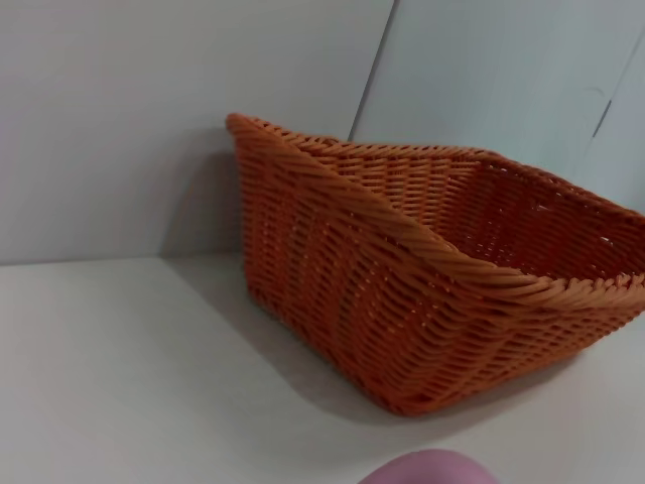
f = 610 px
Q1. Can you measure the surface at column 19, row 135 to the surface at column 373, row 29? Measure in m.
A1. around 0.230 m

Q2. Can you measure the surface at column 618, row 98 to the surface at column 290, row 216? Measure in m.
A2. around 0.552 m

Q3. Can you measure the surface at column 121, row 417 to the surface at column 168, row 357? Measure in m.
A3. around 0.047 m

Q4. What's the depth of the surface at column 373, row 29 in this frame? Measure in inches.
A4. around 16.0 in

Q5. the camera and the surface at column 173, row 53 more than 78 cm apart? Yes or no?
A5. no

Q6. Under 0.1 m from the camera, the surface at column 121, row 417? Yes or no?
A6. no

